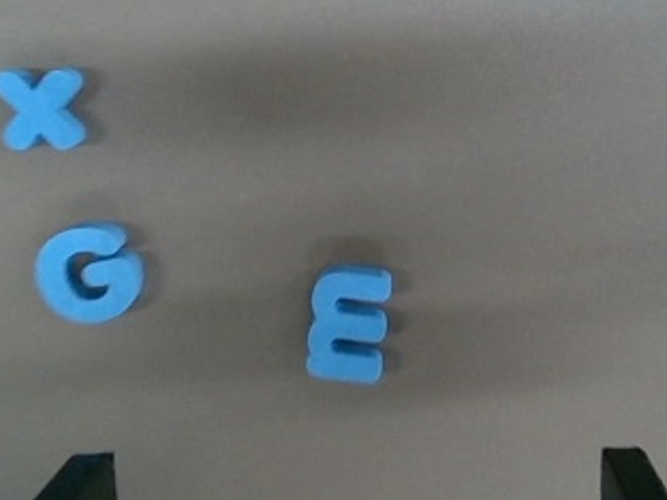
Query: Could you estimate how far point column 242, row 268 is from the camera in cm?
Result: 26.8 cm
Query: I want to know how far point column 462, row 349 is from the camera. In cm, please.
Result: 26.8 cm
Query: How far is point column 462, row 490 from where the picture was taken in cm?
Result: 28.4 cm
Query: Say which is more distant from the camera: point column 653, row 26 or point column 330, row 383.
Result: point column 330, row 383
Query: how far is it point column 92, row 65 to point column 330, row 383
In cm, please.
Result: 12.5 cm
Query: Tell me the distance from the viewpoint to point column 92, row 65. In cm, please.
Result: 25.3 cm
